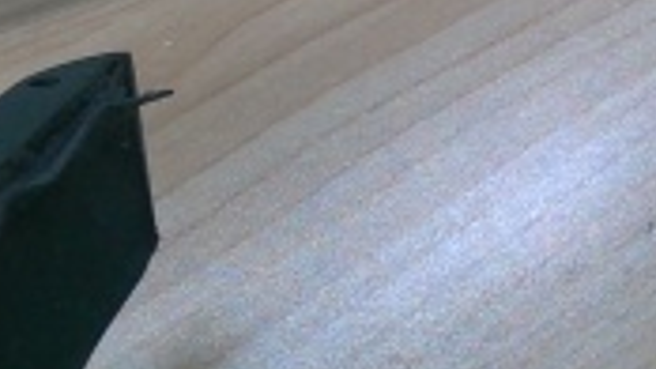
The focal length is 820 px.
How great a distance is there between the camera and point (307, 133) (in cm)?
14.7

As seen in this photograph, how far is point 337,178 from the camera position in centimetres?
14.2

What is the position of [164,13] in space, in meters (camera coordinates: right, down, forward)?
(-0.031, -0.033, 0.160)

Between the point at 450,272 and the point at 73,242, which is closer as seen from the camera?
the point at 73,242

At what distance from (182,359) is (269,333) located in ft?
0.04

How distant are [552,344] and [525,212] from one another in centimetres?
2.3

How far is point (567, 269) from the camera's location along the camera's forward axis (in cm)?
13.3

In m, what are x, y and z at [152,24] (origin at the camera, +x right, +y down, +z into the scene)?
(-0.033, -0.031, 0.159)

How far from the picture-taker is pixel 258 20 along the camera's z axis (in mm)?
160

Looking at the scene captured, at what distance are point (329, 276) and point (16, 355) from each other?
65mm

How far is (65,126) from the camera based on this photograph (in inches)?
3.27

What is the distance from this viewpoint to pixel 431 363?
4.96 inches

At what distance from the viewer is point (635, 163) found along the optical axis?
143mm

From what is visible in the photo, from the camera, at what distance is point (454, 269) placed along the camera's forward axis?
0.438 feet

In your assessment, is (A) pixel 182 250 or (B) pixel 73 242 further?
(A) pixel 182 250

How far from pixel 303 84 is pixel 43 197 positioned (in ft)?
0.27

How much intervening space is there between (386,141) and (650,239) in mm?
49

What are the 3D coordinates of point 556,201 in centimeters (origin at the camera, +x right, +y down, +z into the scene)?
(4.0, 0.3, 13.9)

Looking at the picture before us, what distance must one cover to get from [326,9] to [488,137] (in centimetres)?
4.2

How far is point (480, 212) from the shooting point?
0.455 ft
